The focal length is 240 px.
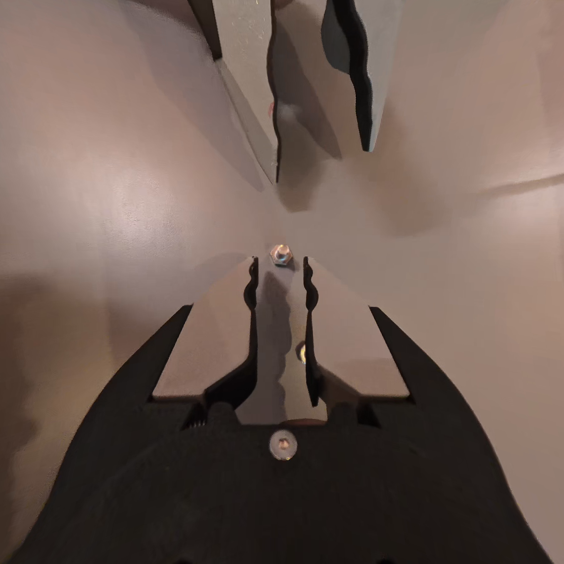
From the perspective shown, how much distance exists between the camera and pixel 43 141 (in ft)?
0.531

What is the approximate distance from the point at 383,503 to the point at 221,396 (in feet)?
0.141

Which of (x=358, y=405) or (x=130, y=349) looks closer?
(x=358, y=405)

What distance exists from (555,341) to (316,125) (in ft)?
0.845

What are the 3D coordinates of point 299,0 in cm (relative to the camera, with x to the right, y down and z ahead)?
(1.4, -22.7, 19.1)

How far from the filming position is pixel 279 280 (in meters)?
0.172

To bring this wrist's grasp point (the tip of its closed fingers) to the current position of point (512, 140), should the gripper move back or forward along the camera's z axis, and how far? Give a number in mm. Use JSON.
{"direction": "forward", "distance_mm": 49}

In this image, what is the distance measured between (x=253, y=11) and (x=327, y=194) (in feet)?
0.345

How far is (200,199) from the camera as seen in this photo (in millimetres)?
171

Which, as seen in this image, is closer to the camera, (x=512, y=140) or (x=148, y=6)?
(x=148, y=6)

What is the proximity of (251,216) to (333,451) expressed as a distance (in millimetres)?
154

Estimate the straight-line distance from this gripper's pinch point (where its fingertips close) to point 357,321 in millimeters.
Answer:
77

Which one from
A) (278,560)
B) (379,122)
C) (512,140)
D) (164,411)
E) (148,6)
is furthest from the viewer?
(512,140)

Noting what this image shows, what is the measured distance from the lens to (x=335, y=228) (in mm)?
180

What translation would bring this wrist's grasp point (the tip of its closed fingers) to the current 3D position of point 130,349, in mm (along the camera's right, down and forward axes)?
(-101, 60, 5)

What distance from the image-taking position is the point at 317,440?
50 mm

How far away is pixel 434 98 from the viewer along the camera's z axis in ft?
0.645

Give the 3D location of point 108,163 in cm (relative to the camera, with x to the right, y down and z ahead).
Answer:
(-12.1, -8.3, 16.6)

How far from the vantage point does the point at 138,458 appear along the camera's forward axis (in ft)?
0.156

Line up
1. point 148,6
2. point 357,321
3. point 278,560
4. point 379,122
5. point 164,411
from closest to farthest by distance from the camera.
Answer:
point 278,560 < point 164,411 < point 357,321 < point 379,122 < point 148,6

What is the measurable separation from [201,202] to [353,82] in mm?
120

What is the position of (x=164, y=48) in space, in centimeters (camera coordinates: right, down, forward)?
(-8.7, -17.3, 17.6)

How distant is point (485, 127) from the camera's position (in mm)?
199

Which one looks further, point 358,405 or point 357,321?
point 357,321

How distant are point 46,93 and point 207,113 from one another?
109 millimetres

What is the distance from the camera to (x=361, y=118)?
5.69 inches

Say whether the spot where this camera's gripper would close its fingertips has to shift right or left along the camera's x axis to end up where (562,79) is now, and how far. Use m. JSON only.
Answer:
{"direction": "right", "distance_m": 0.250}
